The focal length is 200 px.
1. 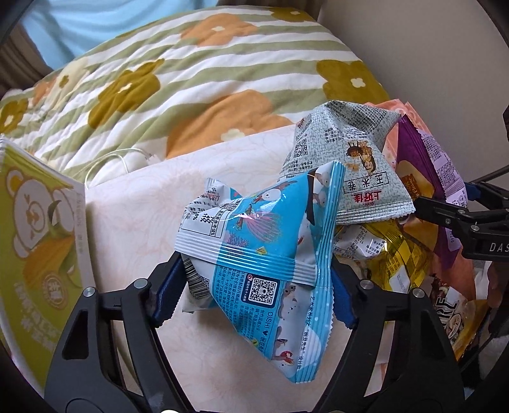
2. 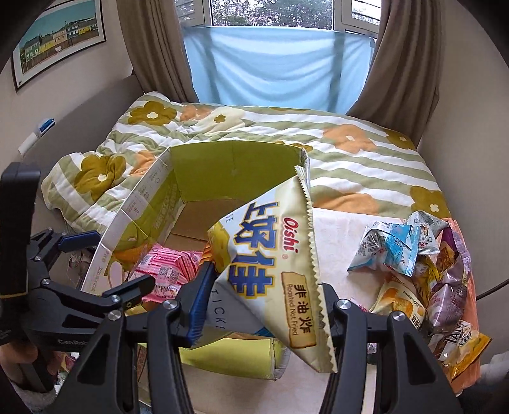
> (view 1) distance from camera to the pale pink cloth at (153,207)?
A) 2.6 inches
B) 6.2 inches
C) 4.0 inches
B
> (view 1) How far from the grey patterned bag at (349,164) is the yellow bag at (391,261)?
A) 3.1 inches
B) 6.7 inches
A
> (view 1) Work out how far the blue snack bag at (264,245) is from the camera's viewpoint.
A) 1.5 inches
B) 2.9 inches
B
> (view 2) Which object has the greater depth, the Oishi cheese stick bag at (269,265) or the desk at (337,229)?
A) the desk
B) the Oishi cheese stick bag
A
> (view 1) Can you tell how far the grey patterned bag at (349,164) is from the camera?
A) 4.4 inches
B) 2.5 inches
A
